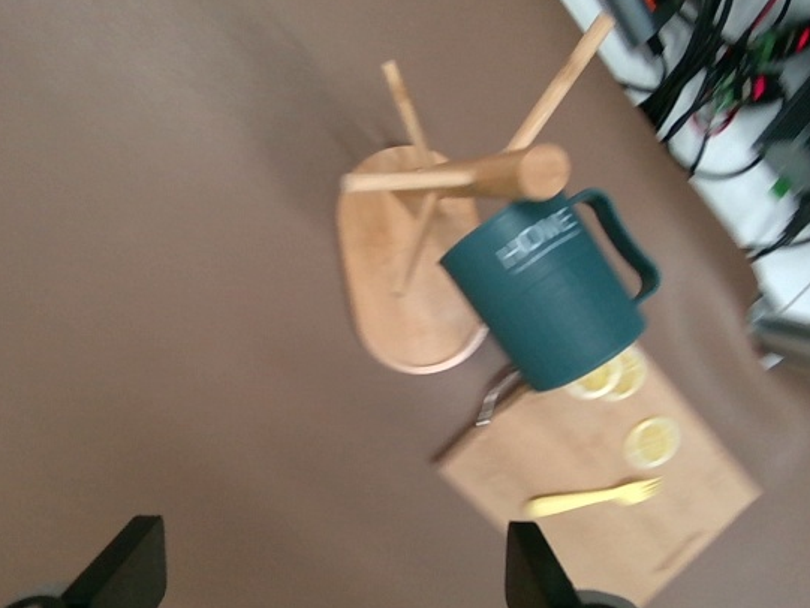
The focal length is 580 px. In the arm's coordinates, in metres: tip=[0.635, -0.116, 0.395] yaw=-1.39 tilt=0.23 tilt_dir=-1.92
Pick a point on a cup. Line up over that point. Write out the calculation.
Cup: at (548, 292)
Where the gripper would land: (276, 317)
Gap right in the picture: about 0.115 m
Gap up in the picture: about 0.057 m
Picture right, in the arm's axes = (cos(yaw), sin(yaw)) = (cos(-1.39), sin(-1.39)) = (0.180, -0.984)
Picture up, in the arm's axes = (-sin(yaw), cos(yaw)) = (0.984, 0.180)
Move = gap right * picture right + gap up * picture up = 0.115 * (0.180, -0.984) + 0.057 * (0.984, 0.180) = (0.077, -0.103) m
Target = tip + move = (0.635, -0.116) + (0.077, -0.103) = (0.712, -0.219) m
Distance to move = sqrt(0.077^2 + (-0.103)^2) = 0.129 m
Already lined up (within 0.02 m)? 0.129 >= 0.02, so no
